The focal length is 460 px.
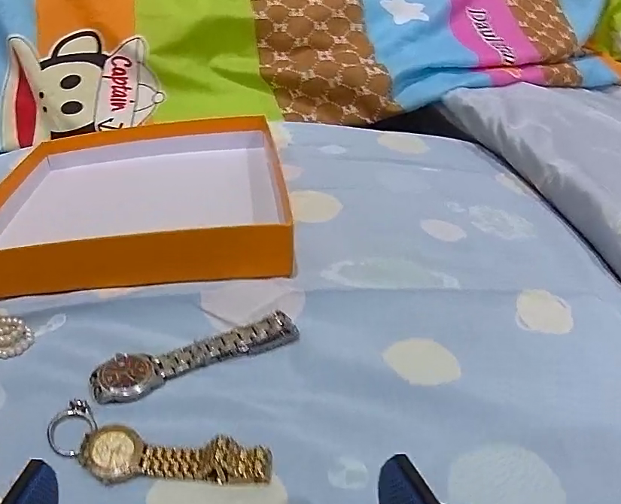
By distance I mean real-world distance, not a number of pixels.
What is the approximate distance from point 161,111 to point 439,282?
421 mm

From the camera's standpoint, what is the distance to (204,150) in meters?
0.407

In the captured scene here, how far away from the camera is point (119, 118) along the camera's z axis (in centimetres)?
51.5

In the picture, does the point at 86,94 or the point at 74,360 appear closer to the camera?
the point at 74,360

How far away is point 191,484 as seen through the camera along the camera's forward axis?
14.2 cm

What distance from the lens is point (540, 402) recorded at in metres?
0.180

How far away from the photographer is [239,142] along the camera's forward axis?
40.9cm

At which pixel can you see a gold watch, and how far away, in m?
(176, 459), 0.148 m

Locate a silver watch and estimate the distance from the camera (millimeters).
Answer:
(195,357), 190 millimeters

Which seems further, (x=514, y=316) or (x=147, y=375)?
(x=514, y=316)

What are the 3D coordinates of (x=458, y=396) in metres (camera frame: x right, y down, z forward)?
(0.063, 0.057, 0.182)

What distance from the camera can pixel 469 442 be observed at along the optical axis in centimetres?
16.2

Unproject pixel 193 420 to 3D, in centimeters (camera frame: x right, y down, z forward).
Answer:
(-4.4, 6.4, 16.5)

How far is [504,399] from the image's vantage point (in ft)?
0.594

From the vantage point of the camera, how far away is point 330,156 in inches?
15.91

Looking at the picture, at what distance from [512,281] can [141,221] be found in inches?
9.35

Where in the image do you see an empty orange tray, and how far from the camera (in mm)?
(127, 267), 230 mm

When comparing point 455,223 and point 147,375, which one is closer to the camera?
point 147,375

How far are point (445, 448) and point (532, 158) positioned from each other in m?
0.296

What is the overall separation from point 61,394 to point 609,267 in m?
0.341

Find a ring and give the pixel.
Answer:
[71, 429]
